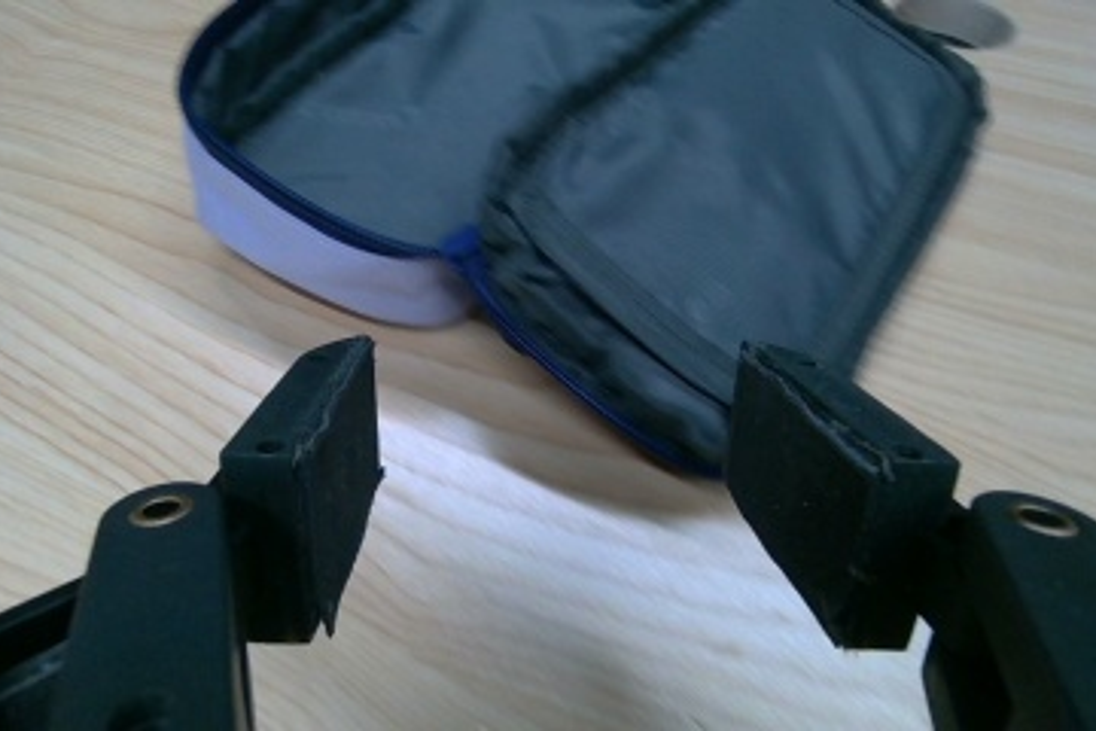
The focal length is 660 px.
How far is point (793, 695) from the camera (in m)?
0.13
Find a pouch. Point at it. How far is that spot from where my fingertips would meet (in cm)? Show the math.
Where the fingertips would meet: at (550, 416), depth ≈ 11.2 cm
Pouch: at (643, 172), depth ≈ 17.2 cm
Forward = object depth - fingertip depth = 17.2 - 11.2 = 6.0 cm
Right of the fingertips ≈ 2.9 cm
Down from the fingertips ≈ -5.9 cm
Distance = √(forward² + right² + down²) = √(6.0² + 2.9² + (-5.9)²) = 8.9 cm
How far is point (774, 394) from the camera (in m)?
0.09
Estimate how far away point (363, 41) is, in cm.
23.2
